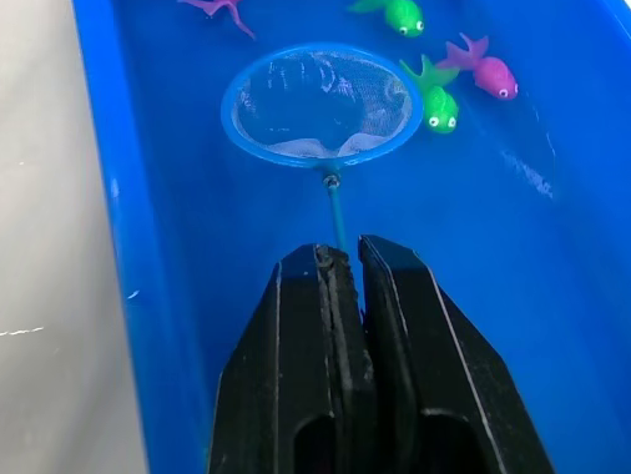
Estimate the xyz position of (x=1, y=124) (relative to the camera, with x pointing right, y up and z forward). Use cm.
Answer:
(-12.4, 4.5, 18.8)

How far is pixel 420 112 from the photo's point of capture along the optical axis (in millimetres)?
177

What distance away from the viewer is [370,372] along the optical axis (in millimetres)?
63

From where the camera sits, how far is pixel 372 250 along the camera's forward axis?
0.083 m

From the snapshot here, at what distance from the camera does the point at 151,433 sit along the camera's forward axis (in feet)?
0.295

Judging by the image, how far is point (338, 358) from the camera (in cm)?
6.4

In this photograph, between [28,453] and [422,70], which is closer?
[28,453]

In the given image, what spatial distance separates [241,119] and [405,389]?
127 millimetres

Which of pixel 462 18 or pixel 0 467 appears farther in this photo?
pixel 462 18

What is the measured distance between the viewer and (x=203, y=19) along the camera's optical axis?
0.671 ft

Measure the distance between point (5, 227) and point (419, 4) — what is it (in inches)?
8.10

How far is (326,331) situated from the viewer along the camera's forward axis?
6.5cm

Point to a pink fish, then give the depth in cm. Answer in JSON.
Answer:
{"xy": [484, 71], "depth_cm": 21.4}

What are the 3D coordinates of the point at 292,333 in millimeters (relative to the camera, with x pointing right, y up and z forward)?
(-3, -12, 64)

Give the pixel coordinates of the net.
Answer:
[318,105]

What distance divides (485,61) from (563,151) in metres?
0.052

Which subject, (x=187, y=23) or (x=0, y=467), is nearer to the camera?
(x=0, y=467)

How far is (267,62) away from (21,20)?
0.387 ft

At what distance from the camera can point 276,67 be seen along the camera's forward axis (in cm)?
18.0
